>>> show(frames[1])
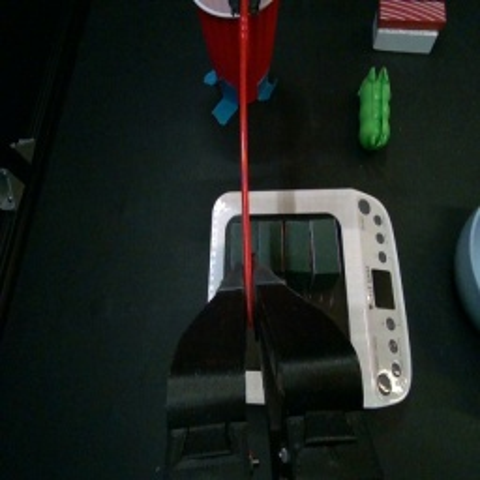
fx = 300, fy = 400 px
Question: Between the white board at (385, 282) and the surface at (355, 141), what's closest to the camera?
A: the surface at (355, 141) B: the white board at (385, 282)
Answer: B

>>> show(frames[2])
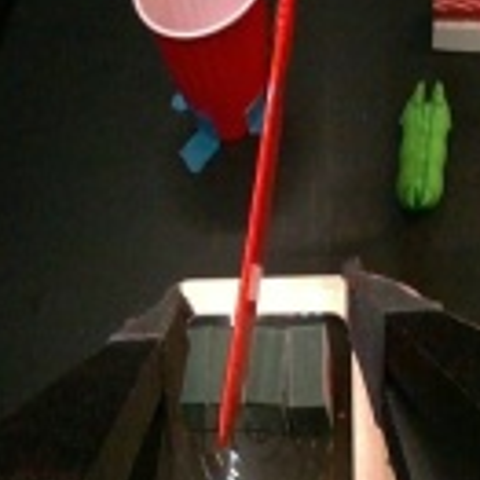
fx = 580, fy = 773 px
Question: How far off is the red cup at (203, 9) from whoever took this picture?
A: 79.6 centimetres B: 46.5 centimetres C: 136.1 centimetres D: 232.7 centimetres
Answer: B

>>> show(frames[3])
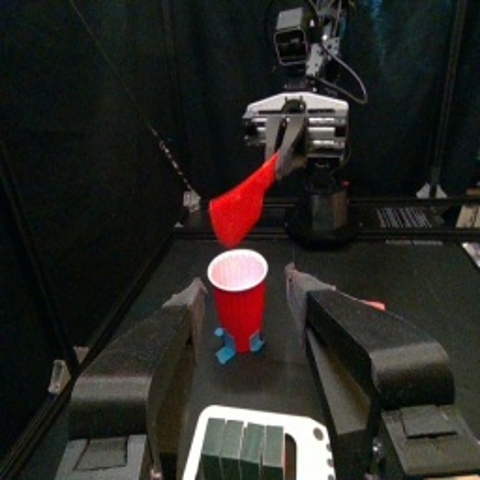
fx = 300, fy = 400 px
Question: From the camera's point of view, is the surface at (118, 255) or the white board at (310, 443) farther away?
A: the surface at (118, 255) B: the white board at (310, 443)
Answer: A

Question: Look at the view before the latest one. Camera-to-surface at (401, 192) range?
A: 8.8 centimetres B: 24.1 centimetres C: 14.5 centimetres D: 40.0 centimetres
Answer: D

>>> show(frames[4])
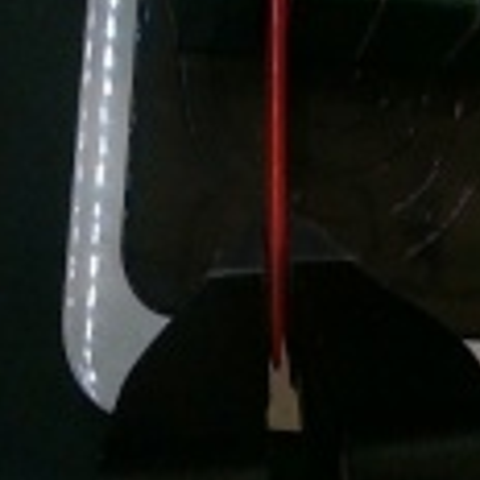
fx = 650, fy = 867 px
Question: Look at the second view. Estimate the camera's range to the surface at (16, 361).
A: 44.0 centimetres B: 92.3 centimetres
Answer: A

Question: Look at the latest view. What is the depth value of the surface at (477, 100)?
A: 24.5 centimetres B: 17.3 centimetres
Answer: B

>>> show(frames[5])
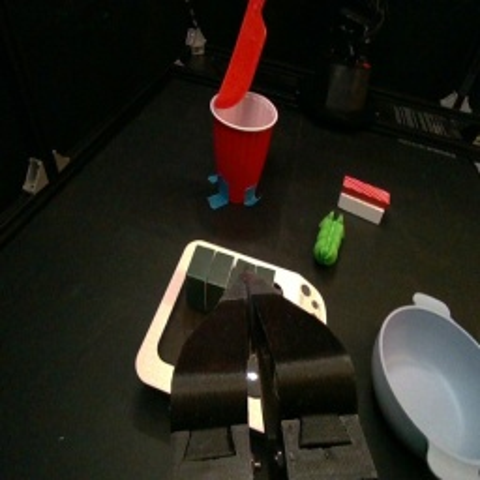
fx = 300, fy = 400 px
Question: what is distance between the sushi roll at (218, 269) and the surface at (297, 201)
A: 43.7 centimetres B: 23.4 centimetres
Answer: B

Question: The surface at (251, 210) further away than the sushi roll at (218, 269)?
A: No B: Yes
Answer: B

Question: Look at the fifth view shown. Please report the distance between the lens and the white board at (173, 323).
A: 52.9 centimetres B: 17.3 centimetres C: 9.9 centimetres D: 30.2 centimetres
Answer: D

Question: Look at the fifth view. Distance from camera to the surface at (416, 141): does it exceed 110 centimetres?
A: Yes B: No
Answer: B

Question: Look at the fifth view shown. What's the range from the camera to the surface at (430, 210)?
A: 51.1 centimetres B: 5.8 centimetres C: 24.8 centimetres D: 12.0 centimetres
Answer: A

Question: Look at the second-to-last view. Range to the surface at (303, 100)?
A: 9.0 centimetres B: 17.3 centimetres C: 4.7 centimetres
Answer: B

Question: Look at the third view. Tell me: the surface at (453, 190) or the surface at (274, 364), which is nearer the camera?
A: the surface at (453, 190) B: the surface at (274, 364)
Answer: B

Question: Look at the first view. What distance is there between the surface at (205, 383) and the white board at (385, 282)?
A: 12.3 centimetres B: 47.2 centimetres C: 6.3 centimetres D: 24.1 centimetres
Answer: D

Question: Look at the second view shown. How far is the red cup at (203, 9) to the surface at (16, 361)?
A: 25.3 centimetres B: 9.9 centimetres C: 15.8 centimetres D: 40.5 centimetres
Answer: A

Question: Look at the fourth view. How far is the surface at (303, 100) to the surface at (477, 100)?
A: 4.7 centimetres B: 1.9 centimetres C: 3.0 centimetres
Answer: A

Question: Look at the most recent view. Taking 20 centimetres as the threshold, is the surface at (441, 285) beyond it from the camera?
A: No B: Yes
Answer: B

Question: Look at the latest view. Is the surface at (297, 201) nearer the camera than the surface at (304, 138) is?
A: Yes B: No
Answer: A

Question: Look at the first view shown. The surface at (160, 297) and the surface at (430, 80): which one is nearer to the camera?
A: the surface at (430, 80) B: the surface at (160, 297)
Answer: B

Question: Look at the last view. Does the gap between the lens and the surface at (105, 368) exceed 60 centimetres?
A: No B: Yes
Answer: A

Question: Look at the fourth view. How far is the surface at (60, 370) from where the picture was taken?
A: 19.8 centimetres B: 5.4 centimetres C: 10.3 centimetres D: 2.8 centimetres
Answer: A

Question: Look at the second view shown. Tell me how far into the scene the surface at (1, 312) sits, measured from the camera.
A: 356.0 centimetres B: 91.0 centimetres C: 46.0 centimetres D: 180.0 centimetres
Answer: C

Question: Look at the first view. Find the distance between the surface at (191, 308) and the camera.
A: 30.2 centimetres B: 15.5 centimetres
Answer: A

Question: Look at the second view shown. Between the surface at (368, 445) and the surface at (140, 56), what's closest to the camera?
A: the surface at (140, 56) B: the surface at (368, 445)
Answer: B

